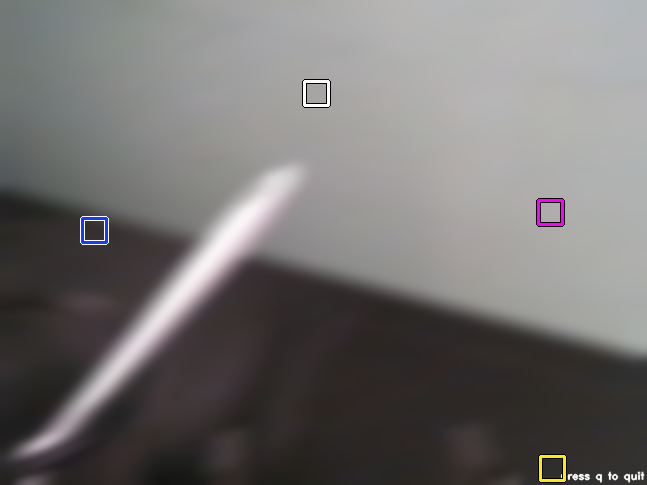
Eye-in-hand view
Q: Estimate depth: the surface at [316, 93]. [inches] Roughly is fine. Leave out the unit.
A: 27
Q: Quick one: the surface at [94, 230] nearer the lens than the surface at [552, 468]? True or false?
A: False.
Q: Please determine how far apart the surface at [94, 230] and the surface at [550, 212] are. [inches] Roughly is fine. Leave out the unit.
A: 21
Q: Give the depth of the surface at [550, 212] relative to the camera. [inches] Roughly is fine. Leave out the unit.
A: 26
